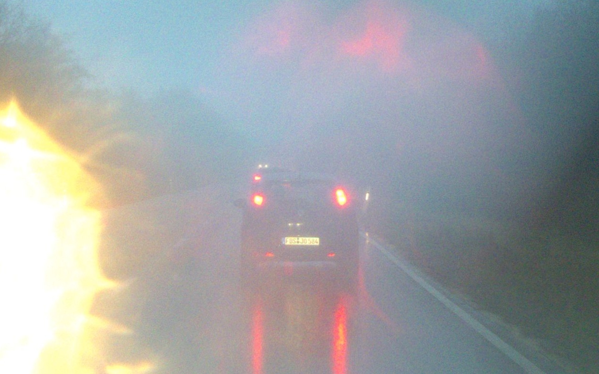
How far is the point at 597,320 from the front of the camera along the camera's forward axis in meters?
15.6

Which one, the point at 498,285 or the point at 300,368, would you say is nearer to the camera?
the point at 498,285

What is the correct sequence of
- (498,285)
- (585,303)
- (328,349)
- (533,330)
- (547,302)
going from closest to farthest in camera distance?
(533,330) < (585,303) < (547,302) < (498,285) < (328,349)

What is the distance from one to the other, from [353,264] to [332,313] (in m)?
0.72

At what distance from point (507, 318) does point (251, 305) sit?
5617 millimetres

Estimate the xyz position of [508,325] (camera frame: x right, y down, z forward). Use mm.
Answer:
(2080, 1366, 16293)

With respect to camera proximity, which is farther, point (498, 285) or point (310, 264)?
point (310, 264)

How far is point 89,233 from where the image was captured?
2277cm

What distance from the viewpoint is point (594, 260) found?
2409 centimetres

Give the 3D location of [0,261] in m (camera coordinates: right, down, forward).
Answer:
(-4.10, 1.01, 22.51)

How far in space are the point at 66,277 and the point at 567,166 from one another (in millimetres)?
20419

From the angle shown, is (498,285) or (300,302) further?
(300,302)

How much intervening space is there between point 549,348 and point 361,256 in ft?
25.6

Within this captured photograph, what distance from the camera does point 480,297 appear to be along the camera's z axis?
19225 mm

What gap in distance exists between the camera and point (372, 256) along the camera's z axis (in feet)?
72.2

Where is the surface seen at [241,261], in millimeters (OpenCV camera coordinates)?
(-778, 996, 21957)

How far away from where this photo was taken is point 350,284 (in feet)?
72.3

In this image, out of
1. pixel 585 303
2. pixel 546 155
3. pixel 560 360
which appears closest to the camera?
pixel 560 360

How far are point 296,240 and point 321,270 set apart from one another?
0.53 m

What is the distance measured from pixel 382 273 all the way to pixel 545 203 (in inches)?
734

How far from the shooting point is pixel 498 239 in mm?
30907

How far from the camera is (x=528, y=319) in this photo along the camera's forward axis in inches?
639

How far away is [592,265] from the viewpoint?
929 inches
